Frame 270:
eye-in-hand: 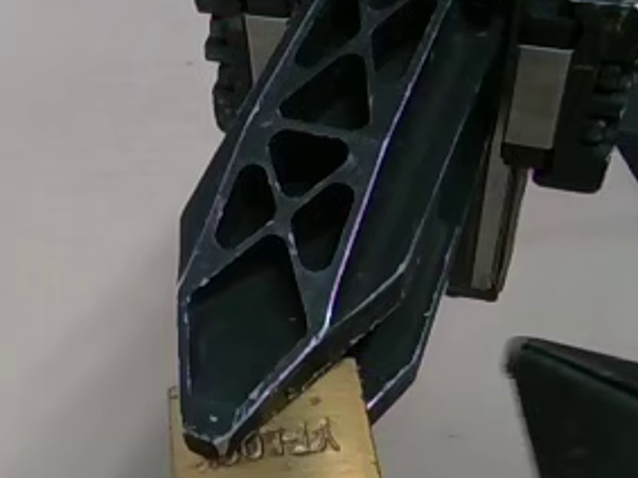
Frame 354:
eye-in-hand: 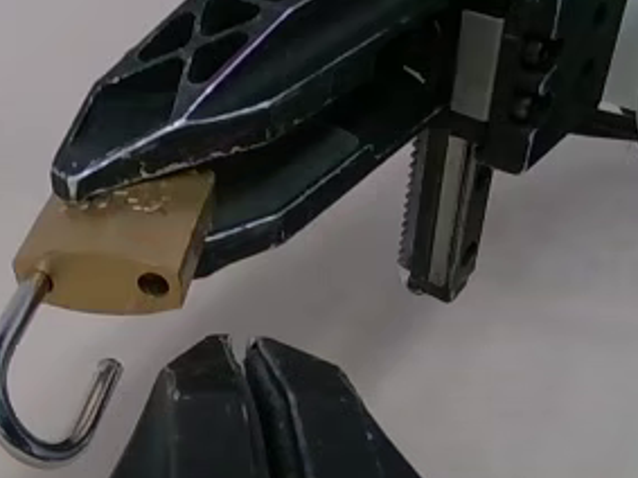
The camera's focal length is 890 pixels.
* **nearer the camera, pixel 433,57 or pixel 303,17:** Pixel 303,17
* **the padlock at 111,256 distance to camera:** 12 cm
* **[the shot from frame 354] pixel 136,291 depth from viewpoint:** 12 cm
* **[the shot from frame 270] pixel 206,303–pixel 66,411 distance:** 15 cm
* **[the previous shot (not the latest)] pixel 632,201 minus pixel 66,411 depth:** 10 cm
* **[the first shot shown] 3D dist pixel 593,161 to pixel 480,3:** 3 cm
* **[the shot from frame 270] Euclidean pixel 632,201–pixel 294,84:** 24 cm
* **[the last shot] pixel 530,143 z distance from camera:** 16 cm
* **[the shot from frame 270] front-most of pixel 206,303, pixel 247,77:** Pixel 206,303
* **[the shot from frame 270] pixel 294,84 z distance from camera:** 11 cm
